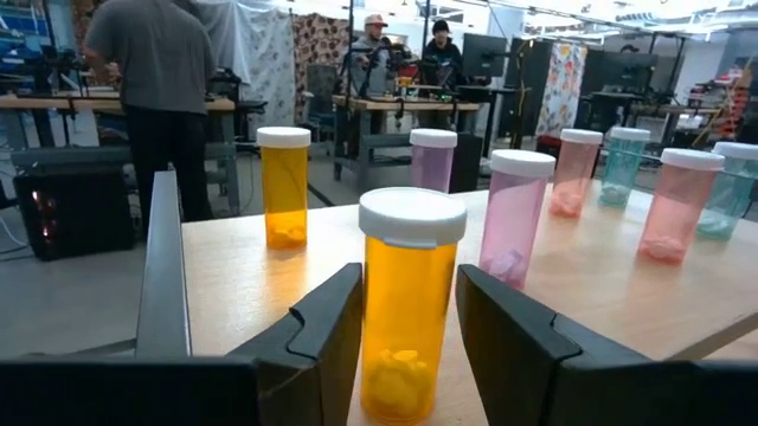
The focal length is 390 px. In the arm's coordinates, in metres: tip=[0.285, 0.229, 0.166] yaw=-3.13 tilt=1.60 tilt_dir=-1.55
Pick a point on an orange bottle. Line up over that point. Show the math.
Orange bottle: pixel (412, 295)
Spot straight below the gripper: (416, 282)
Gap right in the image ≈ -0.002 m
Gap up in the image ≈ -0.009 m
Image right, in the arm's axes = (cos(yaw), sin(yaw)) = (cos(-3.13), sin(-3.13)) = (-1.000, -0.012)
Image up, in the arm's axes = (-sin(yaw), cos(yaw)) = (0.012, -1.000)
Move = gap right × image right + gap up × image up = -0.002 × (-1.000, -0.012) + (-0.009) × (0.012, -1.000) = (0.002, 0.009) m
Goal = tip + move = (0.285, 0.229) + (0.002, 0.009) = (0.287, 0.238) m
Length of the move = √(0.002² + 0.009²) = 0.009 m
Lined up to begin with (within 0.02 m)? 0.009 < 0.02, so yes
